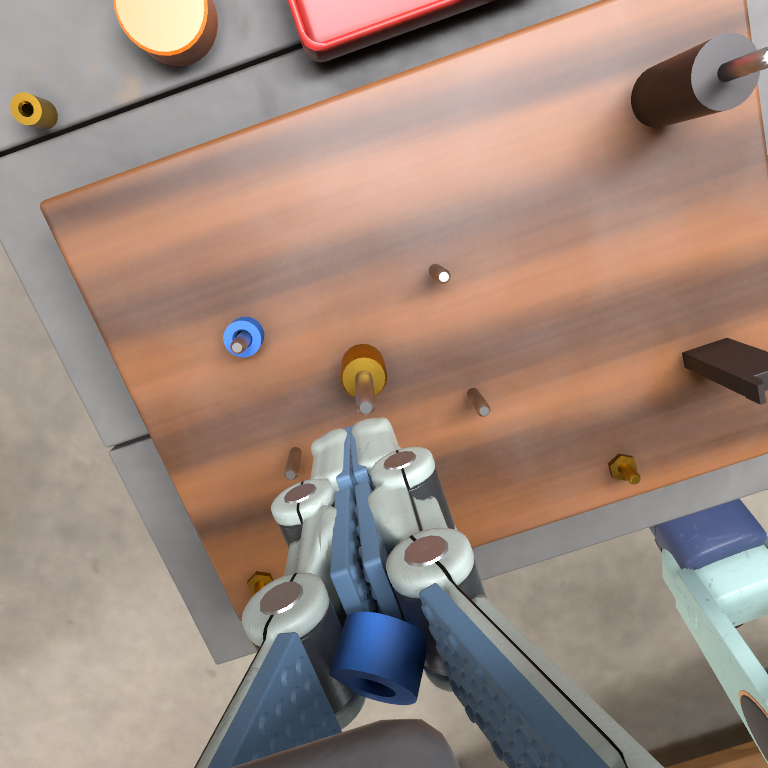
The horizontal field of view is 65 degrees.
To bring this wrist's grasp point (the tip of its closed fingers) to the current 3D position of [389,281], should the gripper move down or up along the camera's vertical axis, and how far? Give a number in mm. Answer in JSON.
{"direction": "up", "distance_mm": 74}

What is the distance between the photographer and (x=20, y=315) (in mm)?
1141

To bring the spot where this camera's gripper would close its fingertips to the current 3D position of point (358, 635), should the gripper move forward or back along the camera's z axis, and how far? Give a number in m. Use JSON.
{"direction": "back", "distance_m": 0.065}

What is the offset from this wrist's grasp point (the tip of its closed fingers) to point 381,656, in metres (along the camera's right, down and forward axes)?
(0.005, 0.017, -0.068)

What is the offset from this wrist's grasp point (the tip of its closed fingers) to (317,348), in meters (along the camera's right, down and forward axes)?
(-0.024, -0.045, 0.101)

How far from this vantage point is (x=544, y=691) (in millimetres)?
75

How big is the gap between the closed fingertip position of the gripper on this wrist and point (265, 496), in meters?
0.13

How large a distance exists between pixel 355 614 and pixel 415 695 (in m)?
0.02

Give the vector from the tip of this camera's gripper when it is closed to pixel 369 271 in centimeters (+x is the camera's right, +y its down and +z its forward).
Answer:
(-0.1, -7.8, 9.3)

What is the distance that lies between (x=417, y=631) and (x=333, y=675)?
0.055ft

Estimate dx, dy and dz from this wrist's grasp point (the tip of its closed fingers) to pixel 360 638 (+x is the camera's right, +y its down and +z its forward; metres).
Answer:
(0.002, 0.015, -0.065)

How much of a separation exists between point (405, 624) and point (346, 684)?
0.053ft

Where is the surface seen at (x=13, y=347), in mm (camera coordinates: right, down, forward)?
(-713, -70, 1157)

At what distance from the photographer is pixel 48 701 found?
4.556 ft

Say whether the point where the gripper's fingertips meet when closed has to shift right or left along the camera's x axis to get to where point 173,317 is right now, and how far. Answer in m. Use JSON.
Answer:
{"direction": "left", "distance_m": 0.087}

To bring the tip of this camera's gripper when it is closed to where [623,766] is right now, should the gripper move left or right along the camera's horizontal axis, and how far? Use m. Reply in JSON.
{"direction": "right", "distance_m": 0.032}

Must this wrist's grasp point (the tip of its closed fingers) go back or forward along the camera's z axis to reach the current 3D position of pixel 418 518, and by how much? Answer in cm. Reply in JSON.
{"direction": "back", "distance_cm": 4.1}

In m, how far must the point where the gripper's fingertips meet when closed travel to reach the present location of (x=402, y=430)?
0.12

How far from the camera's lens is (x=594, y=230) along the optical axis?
0.861ft

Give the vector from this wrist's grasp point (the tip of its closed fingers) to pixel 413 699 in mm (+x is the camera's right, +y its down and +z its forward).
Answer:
(11, 26, -65)
